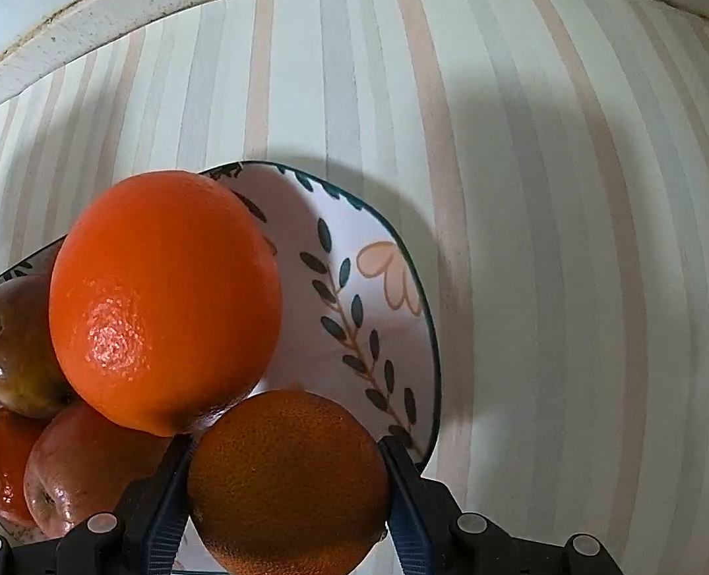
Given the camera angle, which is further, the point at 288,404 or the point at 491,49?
the point at 491,49

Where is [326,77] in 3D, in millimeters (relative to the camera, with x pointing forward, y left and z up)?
(183, 10, 105)

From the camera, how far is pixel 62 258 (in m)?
0.095

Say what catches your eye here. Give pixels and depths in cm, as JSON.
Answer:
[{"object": "leaf-patterned plate", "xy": [374, 301], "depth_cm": 14.1}]

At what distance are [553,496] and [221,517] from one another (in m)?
0.129

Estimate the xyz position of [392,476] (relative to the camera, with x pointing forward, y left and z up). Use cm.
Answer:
(9.2, -1.0, -4.6)

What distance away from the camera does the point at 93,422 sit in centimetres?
10.4

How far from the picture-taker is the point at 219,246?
4.01 inches

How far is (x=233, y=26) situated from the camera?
0.201 meters

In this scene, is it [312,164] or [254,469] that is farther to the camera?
[312,164]

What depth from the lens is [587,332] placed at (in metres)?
0.144

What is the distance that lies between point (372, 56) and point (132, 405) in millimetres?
186

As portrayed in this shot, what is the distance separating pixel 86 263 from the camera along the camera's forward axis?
90 mm

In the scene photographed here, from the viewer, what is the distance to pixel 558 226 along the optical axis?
154 millimetres

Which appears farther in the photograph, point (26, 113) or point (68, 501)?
point (26, 113)

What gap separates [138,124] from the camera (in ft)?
0.647

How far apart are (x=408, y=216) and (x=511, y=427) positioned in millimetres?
92

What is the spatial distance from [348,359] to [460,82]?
13.8cm
